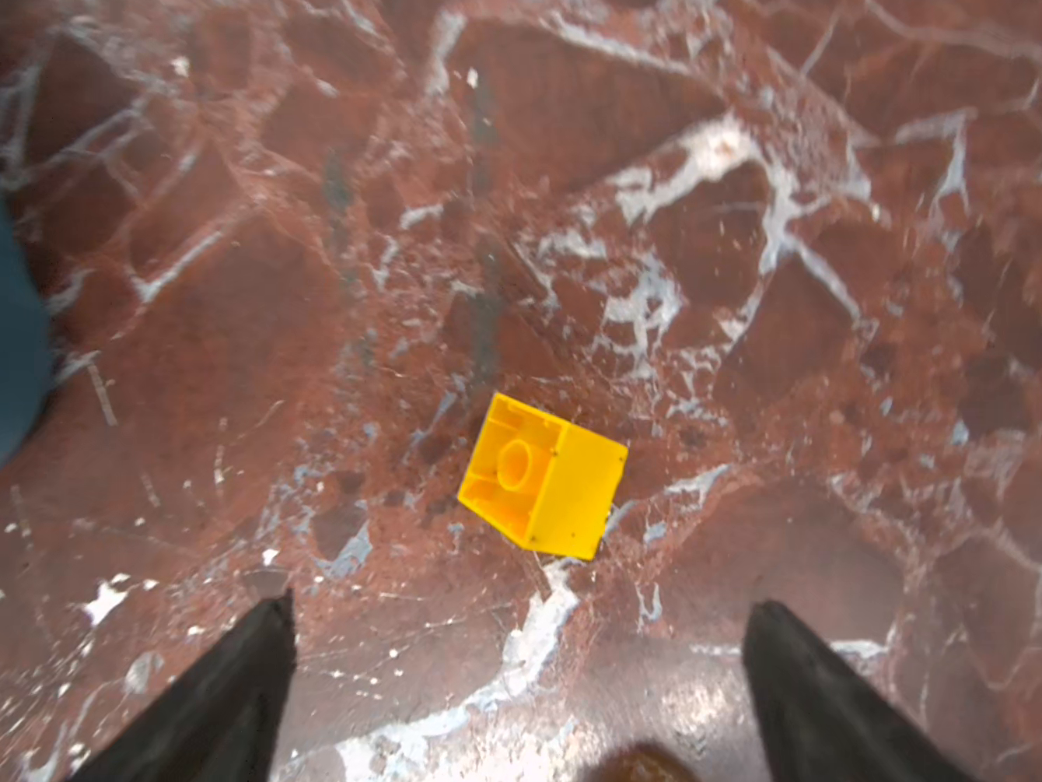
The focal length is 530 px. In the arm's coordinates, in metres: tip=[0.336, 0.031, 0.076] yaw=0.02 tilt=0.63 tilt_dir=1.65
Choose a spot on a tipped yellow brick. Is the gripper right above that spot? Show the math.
Tipped yellow brick: at (540, 477)
Going straight down, the gripper lands at: (516, 537)
Offset right in the picture ≈ 0.007 m
Offset up in the picture ≈ 0.019 m
Picture right, in the arm's axes = (cos(yaw), sin(yaw)) = (cos(0.02), sin(0.02)) = (1.000, 0.020)
Picture up, in the arm's axes = (-sin(yaw), cos(yaw)) = (-0.020, 1.000)
Move = offset right · picture right + offset up · picture up = 0.007 · (1.000, 0.020) + 0.019 · (-0.020, 1.000) = (0.007, 0.019) m
Goal = tip + move = (0.336, 0.031) + (0.007, 0.019) = (0.343, 0.050) m
Length of the move = √(0.007² + 0.019²) = 0.02025 m
Lined up (within 0.02 m)? 0.02025 ≥ 0.02, so no
